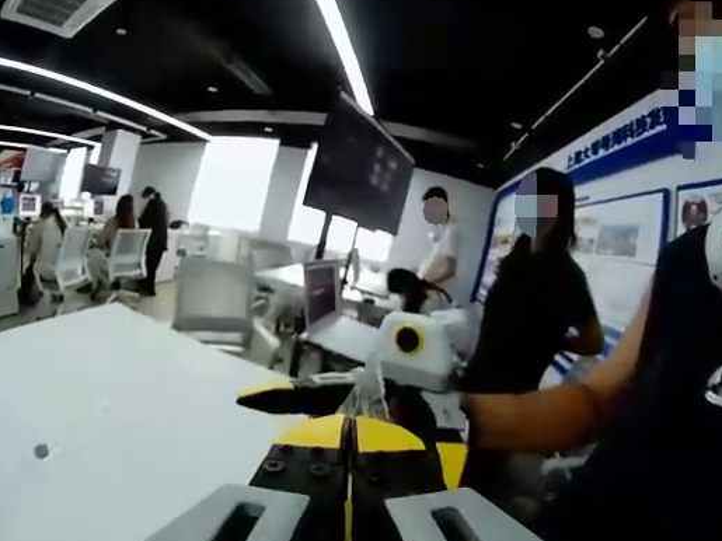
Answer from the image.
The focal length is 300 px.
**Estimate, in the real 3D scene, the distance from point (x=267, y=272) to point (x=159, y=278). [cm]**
It comes to 222.6cm.

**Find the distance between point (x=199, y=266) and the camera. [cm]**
Roughly 143.2cm.

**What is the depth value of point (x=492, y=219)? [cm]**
384.0cm from the camera.

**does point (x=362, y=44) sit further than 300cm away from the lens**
No

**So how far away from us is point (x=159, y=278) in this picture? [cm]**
The camera is 330.1cm from point (x=159, y=278).

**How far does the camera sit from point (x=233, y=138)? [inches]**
Maybe 174.5in.

